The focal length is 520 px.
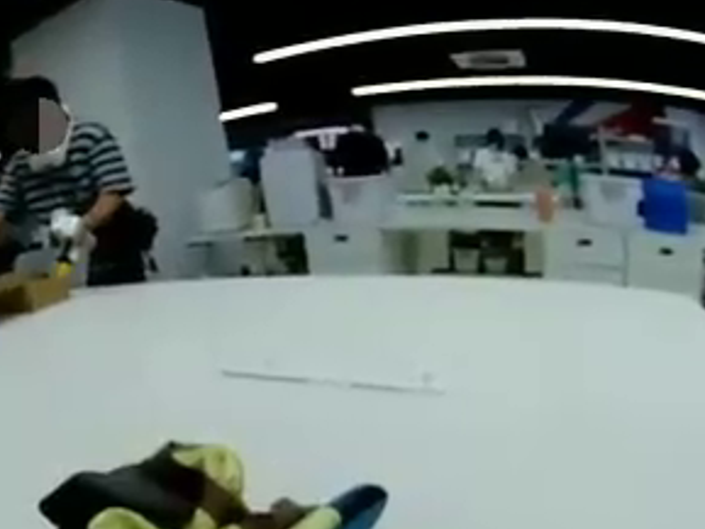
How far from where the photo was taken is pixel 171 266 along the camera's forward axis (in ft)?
9.516

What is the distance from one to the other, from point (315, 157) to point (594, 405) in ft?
7.608

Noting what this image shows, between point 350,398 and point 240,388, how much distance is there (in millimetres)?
128

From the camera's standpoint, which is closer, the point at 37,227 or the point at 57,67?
the point at 37,227

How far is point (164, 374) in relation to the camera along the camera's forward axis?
2.011 feet

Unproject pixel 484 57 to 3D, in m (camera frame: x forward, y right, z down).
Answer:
(5.295, 1.538, -2.303)

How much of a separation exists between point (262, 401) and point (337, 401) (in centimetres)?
8.0

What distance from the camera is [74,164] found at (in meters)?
1.621

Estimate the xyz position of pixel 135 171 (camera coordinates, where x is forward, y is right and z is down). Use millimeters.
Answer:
(2757, -1187, -572)

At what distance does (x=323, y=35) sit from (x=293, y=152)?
2.648 meters

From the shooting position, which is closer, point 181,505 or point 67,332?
point 181,505

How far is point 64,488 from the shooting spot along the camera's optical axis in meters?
0.234

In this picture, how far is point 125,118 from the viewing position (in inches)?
108.85

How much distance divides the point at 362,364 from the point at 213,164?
10.216 ft

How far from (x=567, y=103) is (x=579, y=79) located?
331 mm

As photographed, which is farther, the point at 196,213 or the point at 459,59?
the point at 459,59

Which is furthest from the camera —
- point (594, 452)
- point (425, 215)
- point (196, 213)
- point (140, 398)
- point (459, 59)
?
point (459, 59)

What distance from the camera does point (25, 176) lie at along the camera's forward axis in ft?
5.224

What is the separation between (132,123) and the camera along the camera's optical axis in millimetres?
2811

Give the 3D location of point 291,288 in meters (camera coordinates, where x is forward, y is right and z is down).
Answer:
(1.044, -0.123, 0.050)

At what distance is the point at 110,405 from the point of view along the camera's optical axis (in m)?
0.528

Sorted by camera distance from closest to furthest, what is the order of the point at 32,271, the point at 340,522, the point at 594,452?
the point at 340,522
the point at 594,452
the point at 32,271

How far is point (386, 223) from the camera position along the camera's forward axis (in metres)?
2.526
